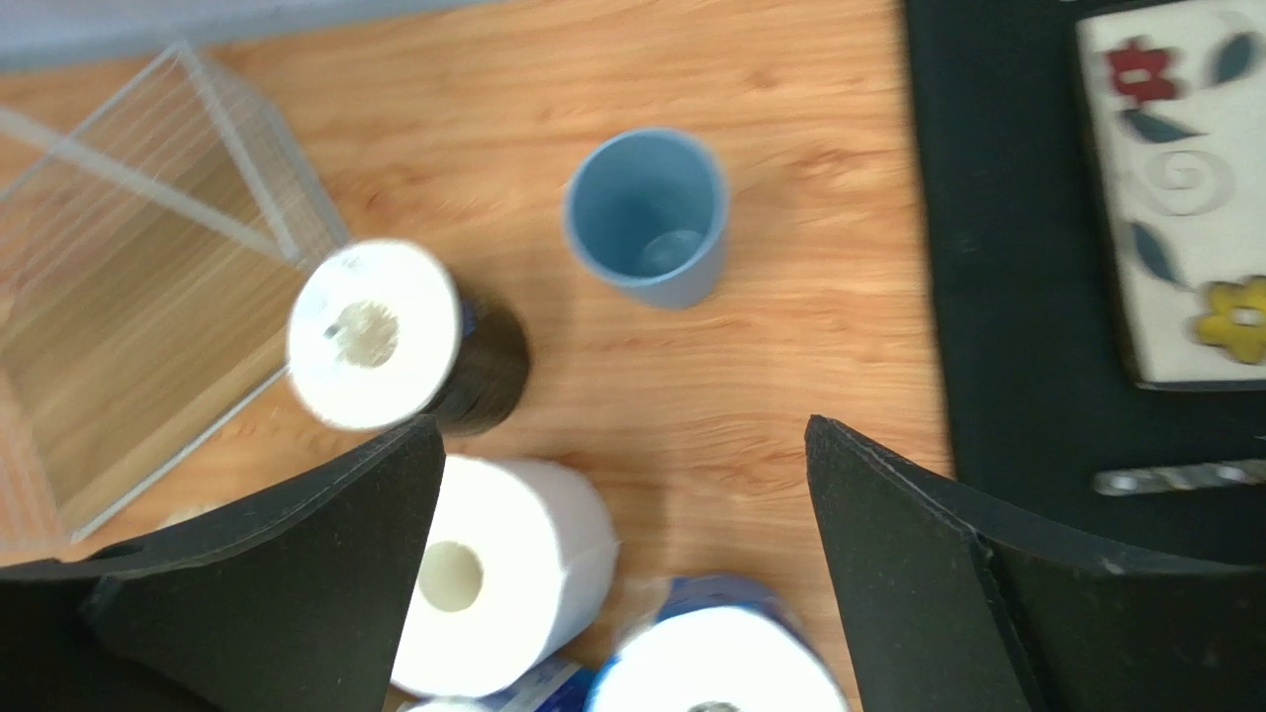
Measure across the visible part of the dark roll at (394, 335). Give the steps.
Real size ≈ 13.5 cm
Edges: (288, 330), (526, 342)
Apparent size = √((526 - 288)² + (342 - 330)²) = 238 px
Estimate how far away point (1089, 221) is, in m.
0.340
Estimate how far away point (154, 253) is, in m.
0.490
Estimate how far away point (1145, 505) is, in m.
0.313
